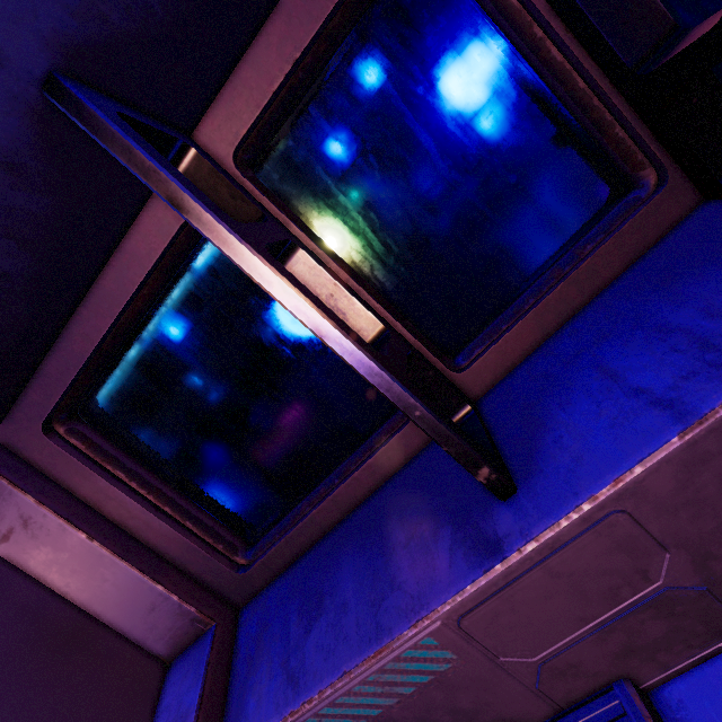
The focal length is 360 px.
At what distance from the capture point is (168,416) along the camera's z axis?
67.7 inches

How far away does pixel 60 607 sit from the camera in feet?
5.42

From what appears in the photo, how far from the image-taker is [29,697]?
1.40 meters

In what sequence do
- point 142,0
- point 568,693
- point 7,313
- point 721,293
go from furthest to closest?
point 7,313, point 568,693, point 721,293, point 142,0

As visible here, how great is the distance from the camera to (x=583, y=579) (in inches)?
38.8

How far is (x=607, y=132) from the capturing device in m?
1.22

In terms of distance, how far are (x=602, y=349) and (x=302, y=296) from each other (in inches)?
37.3

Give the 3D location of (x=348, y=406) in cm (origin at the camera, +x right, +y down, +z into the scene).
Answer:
(-6, 21, 165)

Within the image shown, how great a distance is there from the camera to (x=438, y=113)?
1.30 m

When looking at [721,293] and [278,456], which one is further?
[278,456]

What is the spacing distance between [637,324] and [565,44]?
0.87 meters

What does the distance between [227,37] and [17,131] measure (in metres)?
0.62

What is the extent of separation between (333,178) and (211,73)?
0.48m

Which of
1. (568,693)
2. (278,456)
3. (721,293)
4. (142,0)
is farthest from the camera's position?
(278,456)

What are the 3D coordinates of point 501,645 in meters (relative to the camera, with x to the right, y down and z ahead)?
(0.42, 0.85, 1.07)

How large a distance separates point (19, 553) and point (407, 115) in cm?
247

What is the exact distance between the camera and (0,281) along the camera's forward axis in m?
1.11

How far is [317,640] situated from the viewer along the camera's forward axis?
1324 millimetres

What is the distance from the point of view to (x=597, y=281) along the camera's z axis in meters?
1.27

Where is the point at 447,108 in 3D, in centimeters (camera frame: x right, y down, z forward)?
(31, -90, 129)

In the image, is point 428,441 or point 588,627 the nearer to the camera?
point 588,627

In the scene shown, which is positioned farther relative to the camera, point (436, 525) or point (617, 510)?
point (436, 525)

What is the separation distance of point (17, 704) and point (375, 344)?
1.92m
